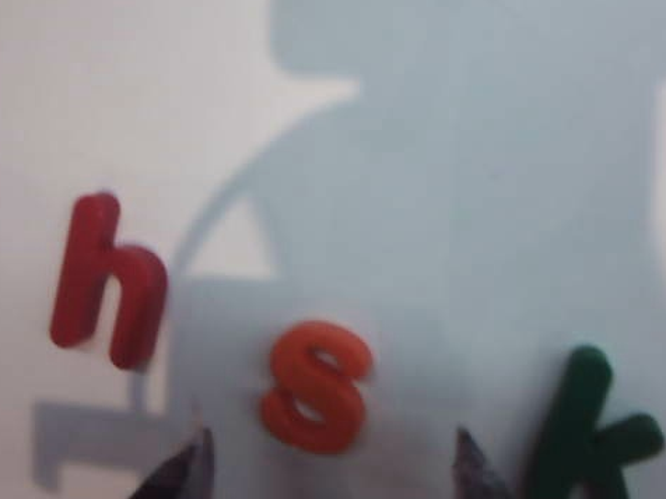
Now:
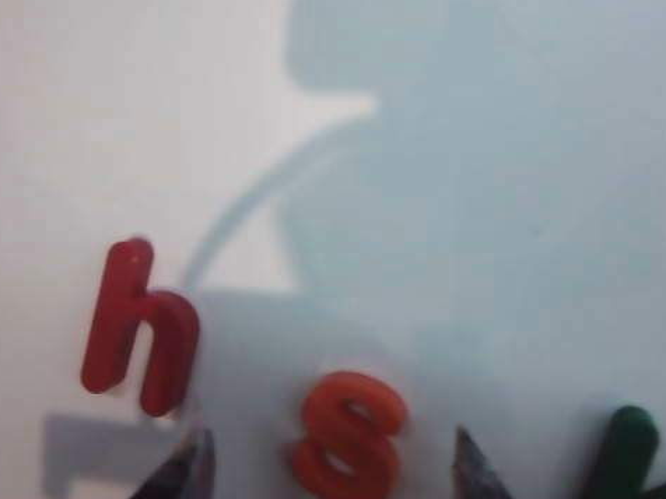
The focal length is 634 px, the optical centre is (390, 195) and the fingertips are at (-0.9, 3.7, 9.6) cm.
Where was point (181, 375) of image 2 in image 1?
[149, 330]
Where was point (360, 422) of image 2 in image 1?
[327, 369]
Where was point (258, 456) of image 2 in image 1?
[228, 412]
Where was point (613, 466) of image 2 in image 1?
[569, 403]
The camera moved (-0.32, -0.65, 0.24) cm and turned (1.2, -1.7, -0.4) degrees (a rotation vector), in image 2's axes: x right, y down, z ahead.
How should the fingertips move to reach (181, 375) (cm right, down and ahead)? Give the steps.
Same point in image 1: (149, 330)
Lens distortion: small
Corrected for the turn = (149, 330) rotated by (-1.2, 1.7, 0.4) degrees = (168, 341)
Parallax in y = 341 - 375 = -34 px
Pixels from centre = 341 - 195 = 146 px
Depth = (focal length * move down - pixels from centre * move ahead) / parallax = (634 * (-0.65) - 146 * 0.24) / (-34) = (-412.1 - 35.04) / (-34) = -447.14 / (-34) = 13.2 cm
Right of the camera = (x - centre x) * depth / focal length = (181 - 390) * 13.2 / 634 = -4.4 cm
Down from the camera = (y - centre y) * depth / focal length = (375 - 195) * 13.2 / 634 = 3.7 cm
Offset = (right, down, depth) - fingertips = (-4.4, 3.7, 13.2) - (-0.9, 3.7, 9.6) = (-3.5, 0.0, 3.6) cm
Would closing now pinch that exact spot? no
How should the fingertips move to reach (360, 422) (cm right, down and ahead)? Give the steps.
Same point in image 1: (327, 369)
Lens distortion: small
Corrected for the turn = (327, 369) rotated by (-1.2, 1.7, 0.4) degrees = (344, 383)
Parallax in y = 383 - 422 = -39 px
Pixels from centre = 383 - 195 = 188 px
Depth = (focal length * move down - pixels from centre * move ahead) / parallax = (634 * (-0.65) - 188 * 0.24) / (-39) = (-412.1 - 45.12) / (-39) = -457.22 / (-39) = 11.7 cm
Right of the camera = (x - centre x) * depth / focal length = (360 - 390) * 11.7 / 634 = -0.6 cm
Down from the camera = (y - centre y) * depth / focal length = (422 - 195) * 11.7 / 634 = 4.2 cm
Offset = (right, down, depth) - fingertips = (-0.6, 4.2, 11.7) - (-0.9, 3.7, 9.6) = (0.3, 0.5, 2.1) cm
Would closing now pinch that exact spot? no
